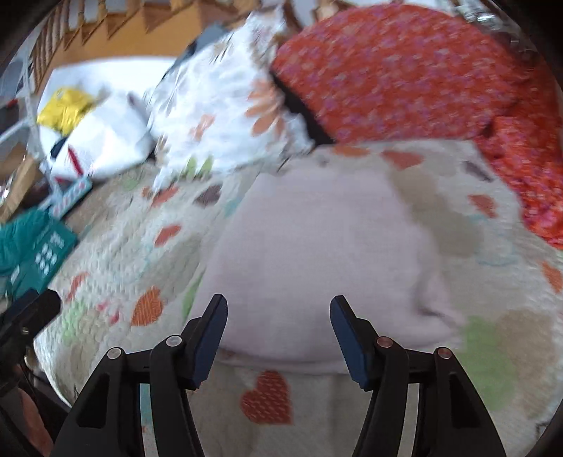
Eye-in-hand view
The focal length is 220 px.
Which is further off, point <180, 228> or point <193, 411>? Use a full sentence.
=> Comparing how far point <180, 228> and point <193, 411> are from the camera, the farther is point <180, 228>.
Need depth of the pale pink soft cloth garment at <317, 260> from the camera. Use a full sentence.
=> The scene depth at the pale pink soft cloth garment at <317, 260> is 0.174 metres.
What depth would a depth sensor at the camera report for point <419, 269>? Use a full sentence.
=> Point <419, 269> lies at roughly 0.139 metres from the camera.
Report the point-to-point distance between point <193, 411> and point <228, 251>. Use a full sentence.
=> Going straight from point <193, 411> to point <228, 251> covers 0.149 metres.
